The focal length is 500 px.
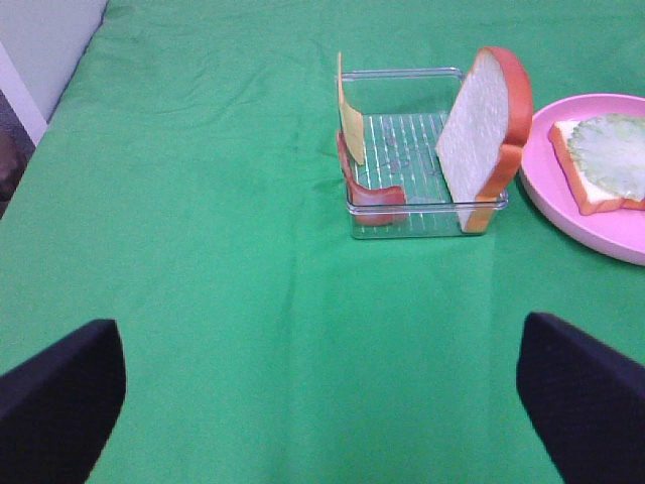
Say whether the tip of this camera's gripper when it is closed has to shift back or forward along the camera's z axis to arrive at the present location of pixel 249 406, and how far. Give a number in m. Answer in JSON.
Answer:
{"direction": "forward", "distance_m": 0.234}

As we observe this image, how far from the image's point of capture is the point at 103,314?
0.403m

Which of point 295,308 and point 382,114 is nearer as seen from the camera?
point 295,308

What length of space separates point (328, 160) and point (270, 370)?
0.226 meters

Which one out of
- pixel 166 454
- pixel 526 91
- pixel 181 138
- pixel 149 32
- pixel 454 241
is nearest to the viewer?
pixel 166 454

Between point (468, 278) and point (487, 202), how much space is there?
2.60 inches

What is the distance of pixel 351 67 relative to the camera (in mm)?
615

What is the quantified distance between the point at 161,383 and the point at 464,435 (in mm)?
217

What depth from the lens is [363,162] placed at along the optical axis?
0.505 meters

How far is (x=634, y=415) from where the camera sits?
0.082 meters

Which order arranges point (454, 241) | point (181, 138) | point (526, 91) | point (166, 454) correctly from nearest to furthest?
point (166, 454), point (526, 91), point (454, 241), point (181, 138)

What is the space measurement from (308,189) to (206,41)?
0.974 feet

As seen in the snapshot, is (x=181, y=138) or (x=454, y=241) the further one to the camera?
(x=181, y=138)

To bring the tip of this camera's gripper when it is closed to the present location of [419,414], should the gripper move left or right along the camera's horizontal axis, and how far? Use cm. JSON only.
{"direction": "right", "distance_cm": 6.9}

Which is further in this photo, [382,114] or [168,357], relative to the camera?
[382,114]

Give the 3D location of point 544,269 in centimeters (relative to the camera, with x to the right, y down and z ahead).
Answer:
(19.0, 4.2, 42.3)

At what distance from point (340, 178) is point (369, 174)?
30mm

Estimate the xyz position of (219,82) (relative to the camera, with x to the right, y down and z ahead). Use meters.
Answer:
(-0.121, -0.165, 0.598)

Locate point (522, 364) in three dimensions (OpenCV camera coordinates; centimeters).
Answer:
(4.8, 3.5, 12.0)

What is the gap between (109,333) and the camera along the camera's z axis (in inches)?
4.43

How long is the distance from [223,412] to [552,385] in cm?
29.1

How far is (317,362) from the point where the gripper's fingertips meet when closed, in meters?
0.265

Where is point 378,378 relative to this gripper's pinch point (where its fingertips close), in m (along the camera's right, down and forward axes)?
(0.043, 0.085, 0.245)

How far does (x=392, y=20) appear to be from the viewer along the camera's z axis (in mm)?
681

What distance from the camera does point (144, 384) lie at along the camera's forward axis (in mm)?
366

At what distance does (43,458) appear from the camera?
0.088 meters

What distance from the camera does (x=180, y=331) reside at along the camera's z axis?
39.3 cm
